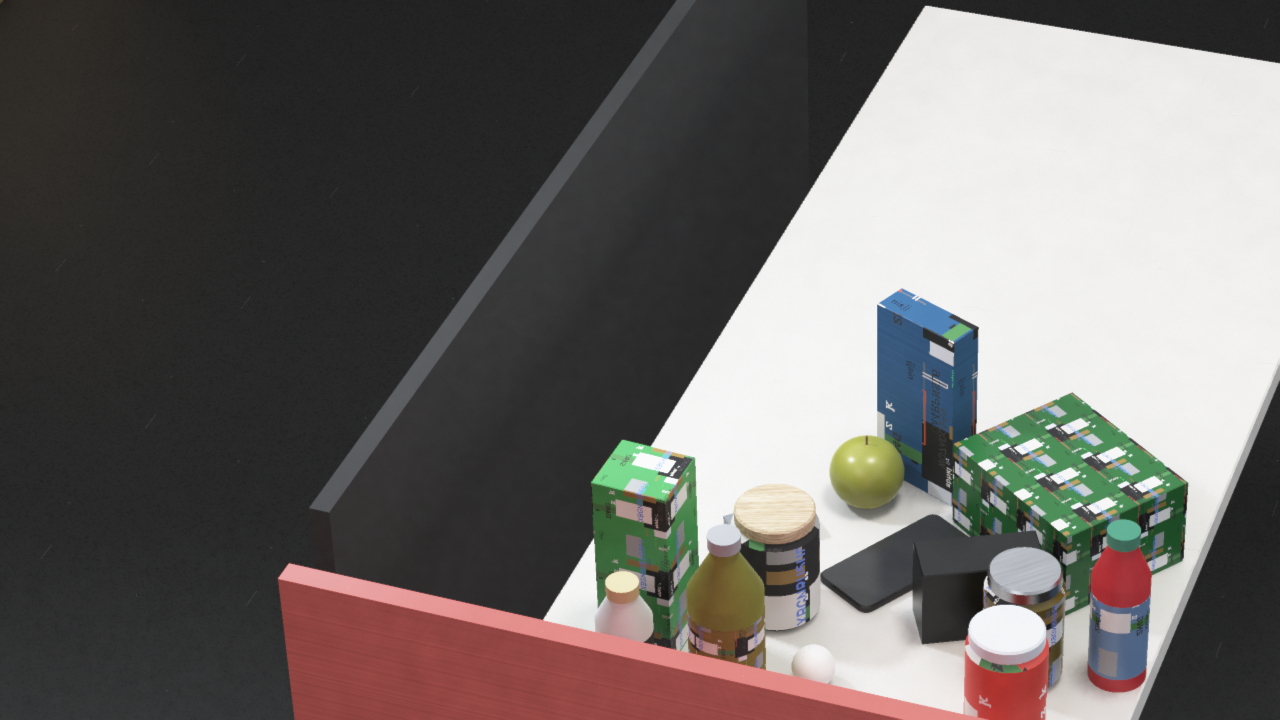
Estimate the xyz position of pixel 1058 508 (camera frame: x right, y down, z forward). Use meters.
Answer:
(0.386, 0.137, 3.498)

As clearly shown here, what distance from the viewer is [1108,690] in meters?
3.432

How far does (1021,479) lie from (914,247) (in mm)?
540

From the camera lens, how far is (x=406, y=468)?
355.6 centimetres

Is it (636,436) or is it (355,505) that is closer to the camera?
(355,505)

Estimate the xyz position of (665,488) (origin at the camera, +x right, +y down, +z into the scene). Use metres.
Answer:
(0.023, 0.115, 3.384)

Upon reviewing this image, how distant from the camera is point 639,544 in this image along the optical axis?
3.414 metres

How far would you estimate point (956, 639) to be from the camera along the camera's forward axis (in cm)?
349.4

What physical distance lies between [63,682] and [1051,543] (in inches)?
66.31

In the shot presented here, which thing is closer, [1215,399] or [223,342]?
[1215,399]

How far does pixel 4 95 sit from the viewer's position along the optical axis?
588.3 centimetres

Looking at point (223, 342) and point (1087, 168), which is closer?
point (1087, 168)

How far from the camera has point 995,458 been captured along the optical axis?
356.3 cm

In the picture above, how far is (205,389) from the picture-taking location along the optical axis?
17.184 ft

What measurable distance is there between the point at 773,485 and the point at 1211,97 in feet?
3.241

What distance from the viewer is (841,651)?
349.1cm

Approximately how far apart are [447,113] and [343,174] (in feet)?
0.723
